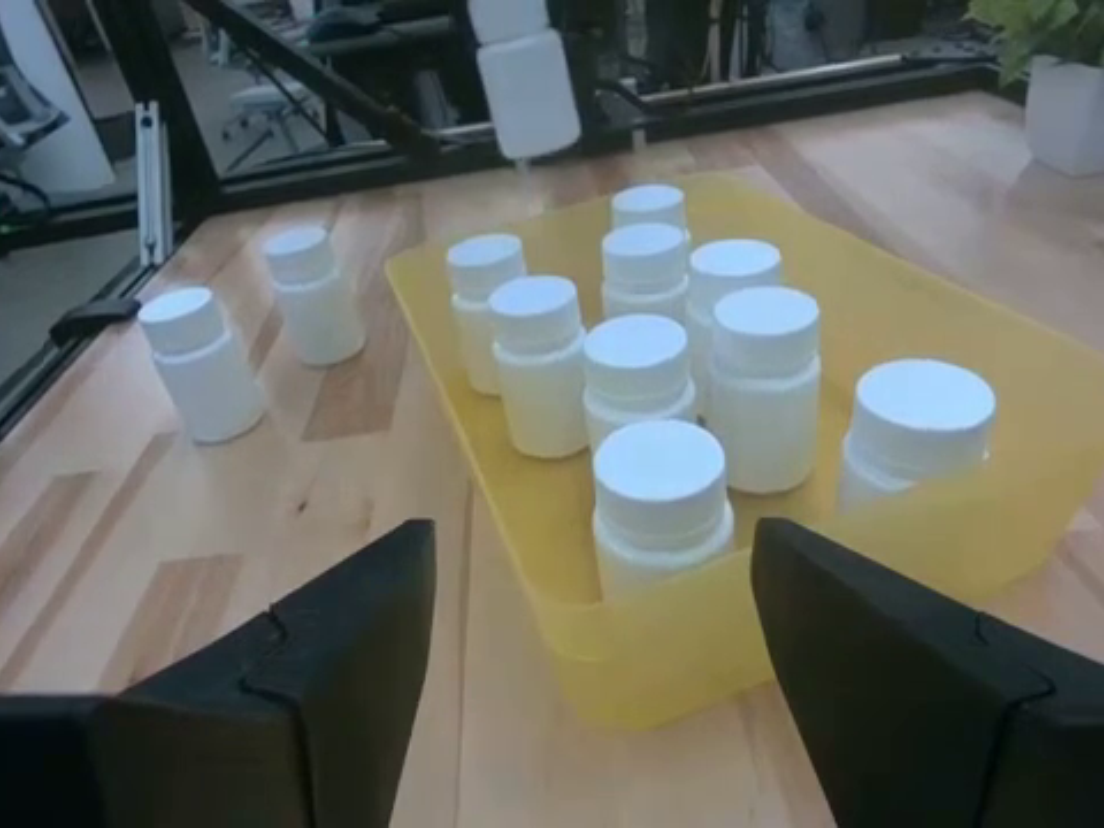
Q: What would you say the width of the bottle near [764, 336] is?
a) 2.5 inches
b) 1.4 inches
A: b) 1.4 inches
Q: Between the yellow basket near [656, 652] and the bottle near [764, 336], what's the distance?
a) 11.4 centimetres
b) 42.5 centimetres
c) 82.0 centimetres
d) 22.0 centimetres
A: a) 11.4 centimetres
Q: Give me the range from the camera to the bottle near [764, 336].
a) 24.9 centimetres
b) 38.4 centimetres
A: a) 24.9 centimetres
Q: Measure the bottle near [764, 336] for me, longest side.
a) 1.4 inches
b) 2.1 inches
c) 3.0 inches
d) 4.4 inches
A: c) 3.0 inches
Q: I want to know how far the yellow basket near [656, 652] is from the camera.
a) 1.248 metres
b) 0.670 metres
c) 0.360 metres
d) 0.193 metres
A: d) 0.193 metres
